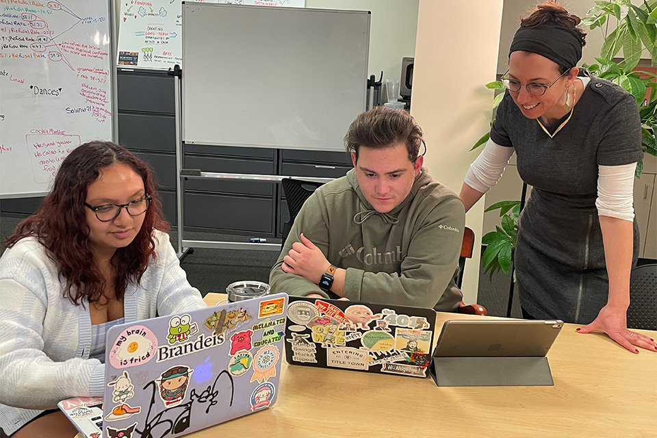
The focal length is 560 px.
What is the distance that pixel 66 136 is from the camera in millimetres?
3266

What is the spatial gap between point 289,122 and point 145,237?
2475 millimetres

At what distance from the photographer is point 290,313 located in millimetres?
1159

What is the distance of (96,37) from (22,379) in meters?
2.78

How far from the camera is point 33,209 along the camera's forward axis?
5.16m

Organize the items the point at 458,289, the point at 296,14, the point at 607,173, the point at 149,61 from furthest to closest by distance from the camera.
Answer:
the point at 149,61 > the point at 296,14 > the point at 458,289 > the point at 607,173

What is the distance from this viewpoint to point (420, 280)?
56.4 inches

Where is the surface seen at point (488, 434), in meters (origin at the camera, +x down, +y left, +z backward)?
(0.40, -0.30, -1.02)

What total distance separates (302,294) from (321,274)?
9 cm

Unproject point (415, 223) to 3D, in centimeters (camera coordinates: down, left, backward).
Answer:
(1, -24, -152)

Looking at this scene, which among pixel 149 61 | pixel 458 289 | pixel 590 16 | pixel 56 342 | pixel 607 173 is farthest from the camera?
pixel 149 61

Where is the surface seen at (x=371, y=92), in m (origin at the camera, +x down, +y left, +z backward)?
(-0.97, -0.33, -4.27)

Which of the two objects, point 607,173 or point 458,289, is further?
point 458,289

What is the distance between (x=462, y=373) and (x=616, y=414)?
0.31 m

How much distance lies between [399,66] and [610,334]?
397 cm

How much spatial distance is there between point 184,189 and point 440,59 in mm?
3039

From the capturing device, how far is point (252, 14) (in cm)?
361

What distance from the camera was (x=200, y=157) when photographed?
15.7ft

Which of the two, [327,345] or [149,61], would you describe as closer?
[327,345]

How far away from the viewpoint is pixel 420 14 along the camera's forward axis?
241 cm

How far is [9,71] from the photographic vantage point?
9.68 ft

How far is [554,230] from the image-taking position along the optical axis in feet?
5.49
